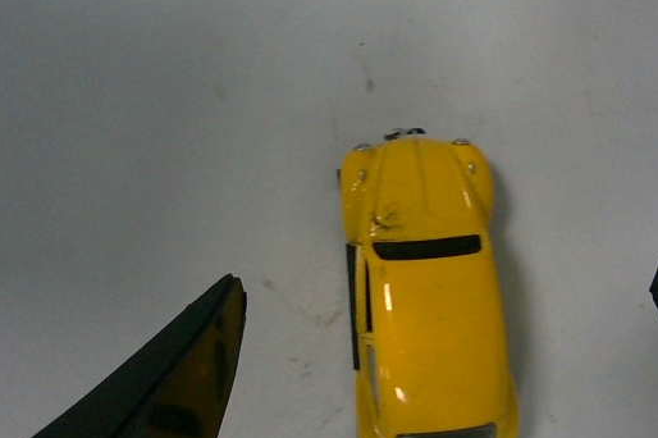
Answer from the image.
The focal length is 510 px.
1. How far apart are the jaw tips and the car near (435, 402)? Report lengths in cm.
4.4 centimeters
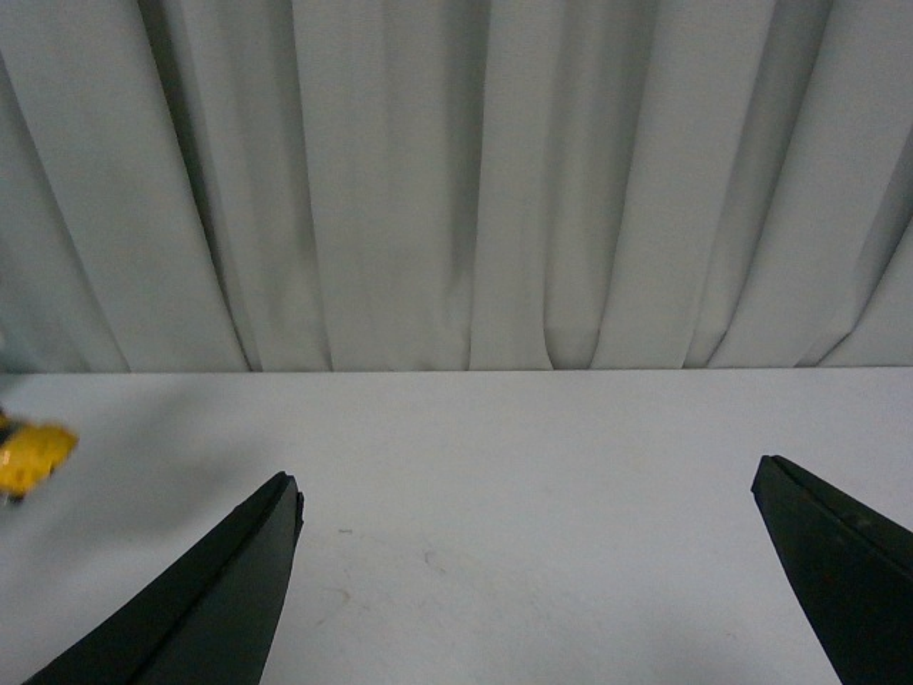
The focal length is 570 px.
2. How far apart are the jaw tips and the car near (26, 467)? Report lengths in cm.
28.3 centimeters
